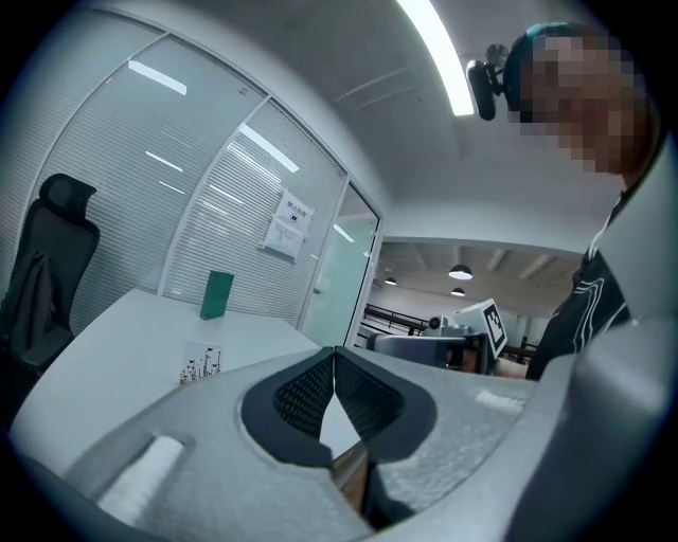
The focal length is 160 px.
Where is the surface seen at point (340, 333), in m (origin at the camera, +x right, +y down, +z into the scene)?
(0.039, 0.833, 1.970)

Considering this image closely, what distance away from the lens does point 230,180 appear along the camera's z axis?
84.7 centimetres

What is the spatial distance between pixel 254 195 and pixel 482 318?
1.26m

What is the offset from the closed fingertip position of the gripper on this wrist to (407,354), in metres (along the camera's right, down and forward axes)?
(0.055, 0.023, 0.018)

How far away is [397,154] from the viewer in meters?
2.19

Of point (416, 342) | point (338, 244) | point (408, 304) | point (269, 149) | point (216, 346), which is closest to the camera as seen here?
point (416, 342)

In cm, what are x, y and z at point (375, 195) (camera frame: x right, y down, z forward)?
(53.0, -103.6, 208.4)

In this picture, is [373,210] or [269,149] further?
[373,210]

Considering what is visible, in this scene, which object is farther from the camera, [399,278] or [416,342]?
[399,278]

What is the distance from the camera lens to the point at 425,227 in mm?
2013

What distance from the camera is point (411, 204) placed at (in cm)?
225.4

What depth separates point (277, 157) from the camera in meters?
1.05

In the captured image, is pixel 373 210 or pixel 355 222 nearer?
pixel 355 222

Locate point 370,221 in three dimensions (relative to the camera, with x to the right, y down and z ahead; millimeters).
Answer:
(463, -675, 2188)

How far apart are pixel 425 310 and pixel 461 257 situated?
2.20 metres

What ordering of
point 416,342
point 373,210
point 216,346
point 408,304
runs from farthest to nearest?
point 408,304 → point 373,210 → point 216,346 → point 416,342

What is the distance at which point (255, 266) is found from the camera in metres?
1.06

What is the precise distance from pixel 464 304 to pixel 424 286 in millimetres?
1524

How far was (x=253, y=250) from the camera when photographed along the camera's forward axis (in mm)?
1035

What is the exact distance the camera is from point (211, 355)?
0.28 meters

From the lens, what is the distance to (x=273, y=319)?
1107mm

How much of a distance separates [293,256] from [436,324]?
1198 millimetres

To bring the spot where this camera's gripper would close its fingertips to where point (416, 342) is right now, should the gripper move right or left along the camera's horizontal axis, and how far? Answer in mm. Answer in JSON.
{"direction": "right", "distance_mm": 66}

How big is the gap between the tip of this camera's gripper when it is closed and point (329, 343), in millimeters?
1976

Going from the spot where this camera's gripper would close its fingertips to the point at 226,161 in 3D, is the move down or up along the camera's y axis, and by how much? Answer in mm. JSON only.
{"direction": "up", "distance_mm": 755}

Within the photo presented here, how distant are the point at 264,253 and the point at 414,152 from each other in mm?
2678

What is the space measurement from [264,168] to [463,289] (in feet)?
20.52
